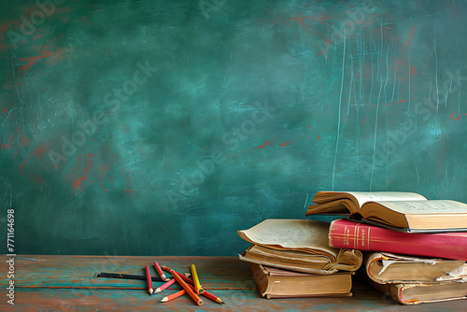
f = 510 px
Width-wise, the orange pencil at [186, 288] comes in at 1 cm.
